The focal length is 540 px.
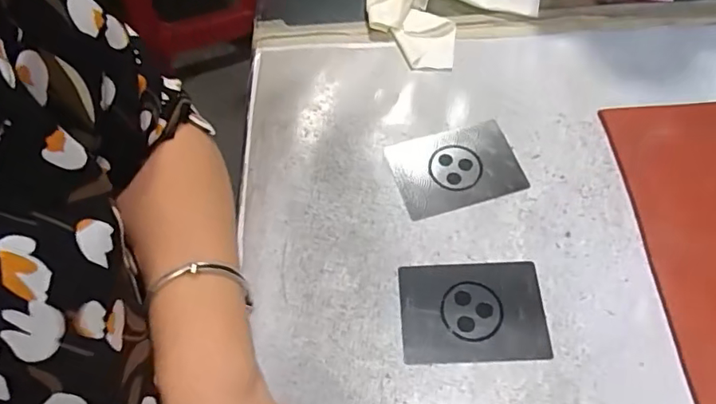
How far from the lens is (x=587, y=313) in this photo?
32.9cm

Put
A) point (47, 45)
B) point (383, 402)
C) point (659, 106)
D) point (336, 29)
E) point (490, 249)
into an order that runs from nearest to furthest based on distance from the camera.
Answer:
point (47, 45) < point (383, 402) < point (490, 249) < point (659, 106) < point (336, 29)

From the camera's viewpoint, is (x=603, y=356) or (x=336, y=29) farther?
(x=336, y=29)

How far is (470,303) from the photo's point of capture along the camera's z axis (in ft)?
1.096

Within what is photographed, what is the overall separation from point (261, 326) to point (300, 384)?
4.2 centimetres

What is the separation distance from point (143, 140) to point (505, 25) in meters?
0.311

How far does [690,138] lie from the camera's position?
38.3cm

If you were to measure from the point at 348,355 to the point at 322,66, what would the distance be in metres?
0.238

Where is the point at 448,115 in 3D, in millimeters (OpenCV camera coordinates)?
(69, -66, 408)

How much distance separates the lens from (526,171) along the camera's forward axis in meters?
0.382

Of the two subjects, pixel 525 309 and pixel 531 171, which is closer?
pixel 525 309

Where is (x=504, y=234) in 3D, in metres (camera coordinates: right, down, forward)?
(0.097, 0.021, 0.356)

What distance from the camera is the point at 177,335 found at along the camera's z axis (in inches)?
10.70

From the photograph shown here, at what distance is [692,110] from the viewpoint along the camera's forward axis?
1.307ft

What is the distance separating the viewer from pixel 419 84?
0.427m

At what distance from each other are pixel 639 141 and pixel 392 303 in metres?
0.215

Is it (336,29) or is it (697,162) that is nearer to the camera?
(697,162)

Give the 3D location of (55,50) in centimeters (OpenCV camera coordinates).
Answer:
(-13.4, -6.7, 23.9)

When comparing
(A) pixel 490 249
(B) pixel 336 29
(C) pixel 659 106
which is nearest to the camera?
(A) pixel 490 249

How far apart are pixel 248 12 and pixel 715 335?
128.1 centimetres

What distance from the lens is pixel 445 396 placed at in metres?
0.308

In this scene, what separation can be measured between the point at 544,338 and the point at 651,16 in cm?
30.8

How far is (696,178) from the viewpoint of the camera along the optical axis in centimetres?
36.6
